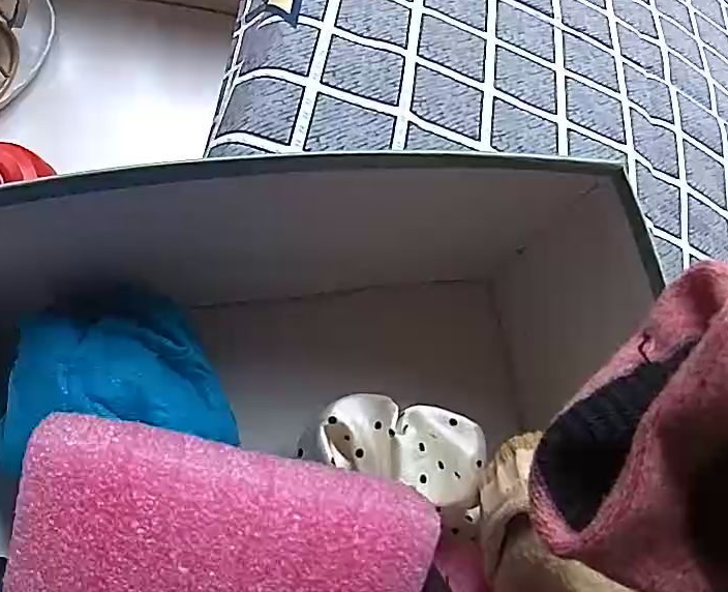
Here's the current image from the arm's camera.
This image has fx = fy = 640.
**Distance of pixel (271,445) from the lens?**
about 22.1 centimetres

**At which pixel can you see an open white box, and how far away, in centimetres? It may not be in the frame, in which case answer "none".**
(249,215), 17.2 centimetres

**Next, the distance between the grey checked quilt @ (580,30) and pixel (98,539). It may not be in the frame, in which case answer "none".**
about 38.3 centimetres

